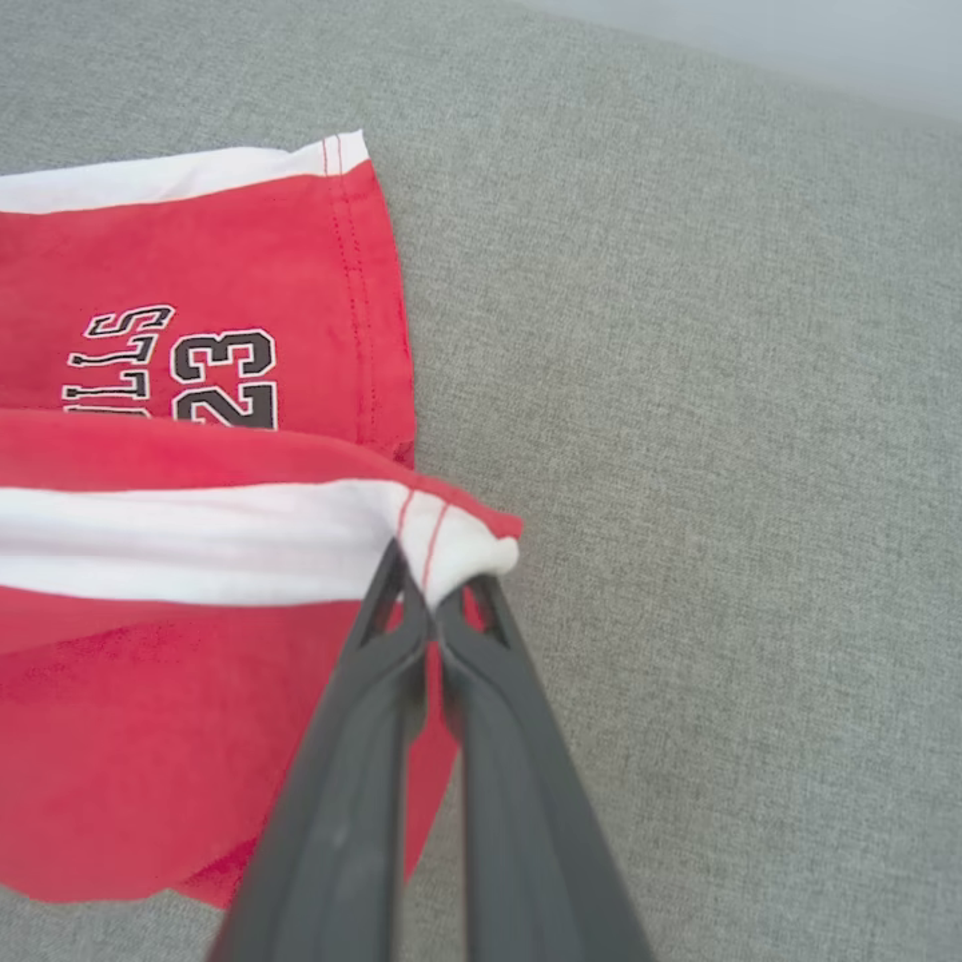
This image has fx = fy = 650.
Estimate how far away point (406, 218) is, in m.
0.230
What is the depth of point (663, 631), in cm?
19.4
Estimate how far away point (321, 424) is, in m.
0.201
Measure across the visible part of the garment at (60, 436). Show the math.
Real size ≈ 23.5 cm
Edge pixels: (60, 171), (60, 898)
Size in the image = 898 − 171 = 727 px
